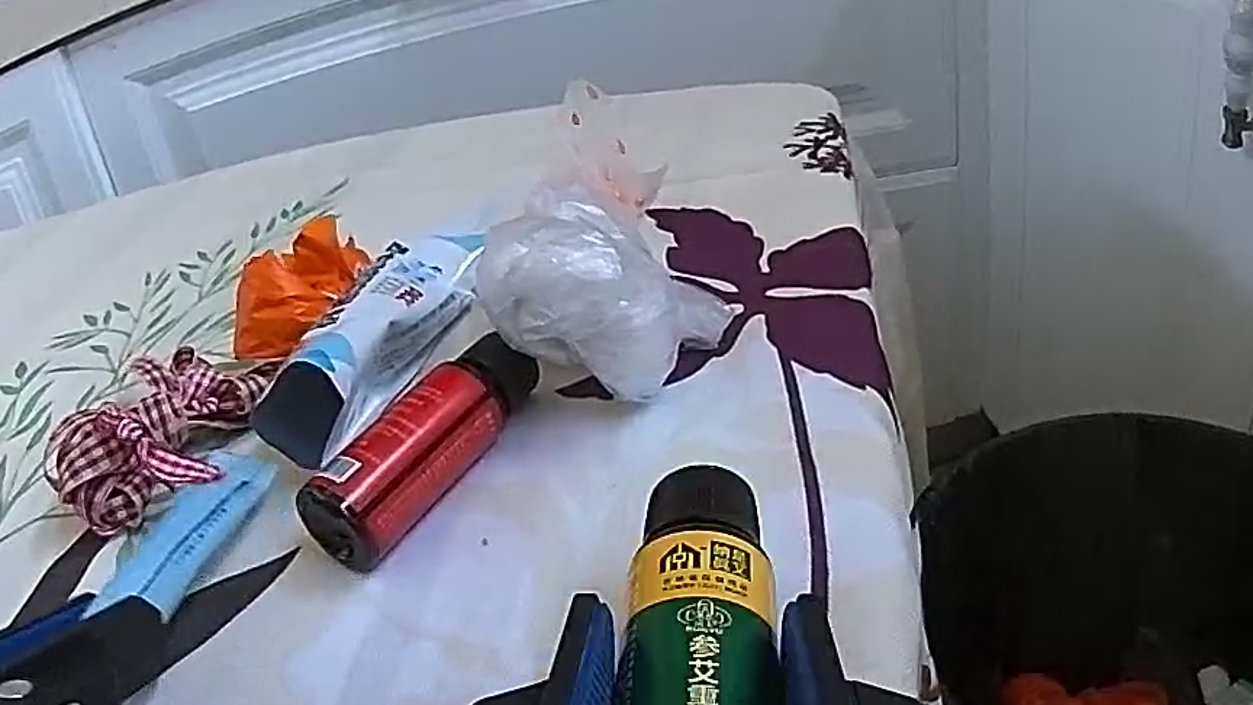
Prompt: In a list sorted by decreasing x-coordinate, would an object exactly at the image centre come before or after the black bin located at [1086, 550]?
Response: after

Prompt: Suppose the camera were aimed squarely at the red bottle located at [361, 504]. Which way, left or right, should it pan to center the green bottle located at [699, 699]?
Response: right

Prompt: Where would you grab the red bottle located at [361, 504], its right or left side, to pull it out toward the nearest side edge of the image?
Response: left

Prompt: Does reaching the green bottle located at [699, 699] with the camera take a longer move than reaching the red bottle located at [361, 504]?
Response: no

